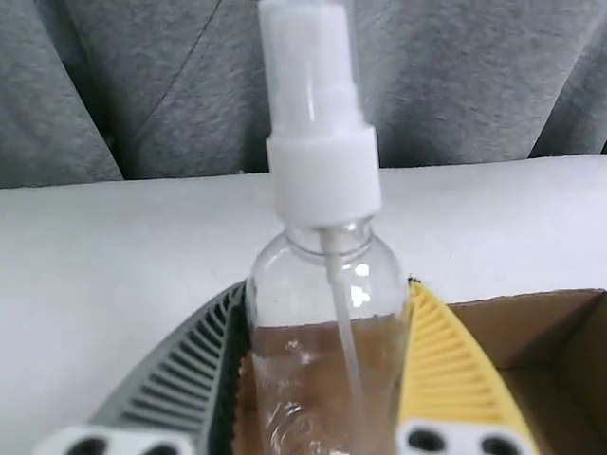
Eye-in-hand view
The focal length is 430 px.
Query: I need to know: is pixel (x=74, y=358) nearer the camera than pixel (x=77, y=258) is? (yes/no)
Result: Yes
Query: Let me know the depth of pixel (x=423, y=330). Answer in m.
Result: 0.109
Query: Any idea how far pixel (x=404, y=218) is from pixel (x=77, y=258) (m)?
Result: 0.221
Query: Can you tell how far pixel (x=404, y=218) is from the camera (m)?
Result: 0.306
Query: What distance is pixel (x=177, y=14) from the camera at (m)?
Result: 0.252
